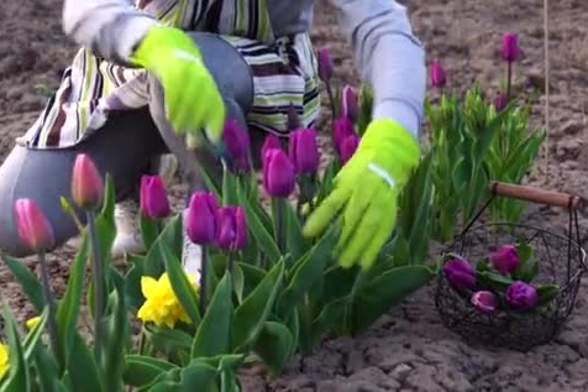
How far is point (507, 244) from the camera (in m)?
2.117
